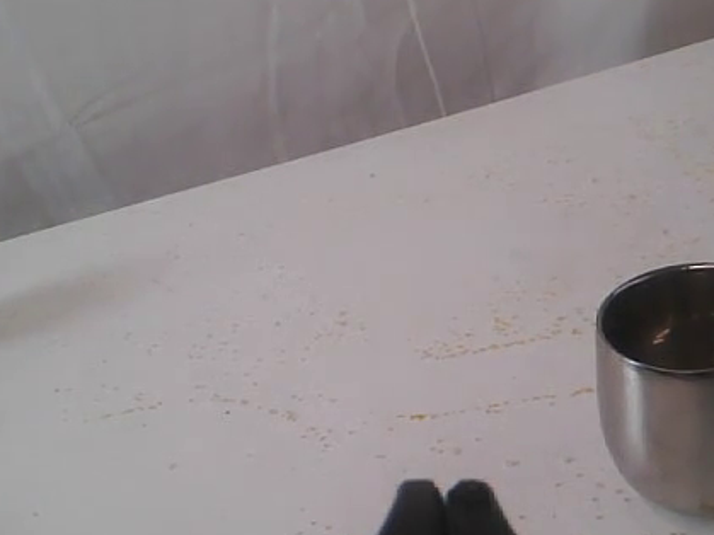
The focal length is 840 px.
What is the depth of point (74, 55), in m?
0.742
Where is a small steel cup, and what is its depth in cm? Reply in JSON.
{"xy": [701, 348], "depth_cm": 32.5}
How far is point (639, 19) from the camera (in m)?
0.766
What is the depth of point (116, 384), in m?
0.484
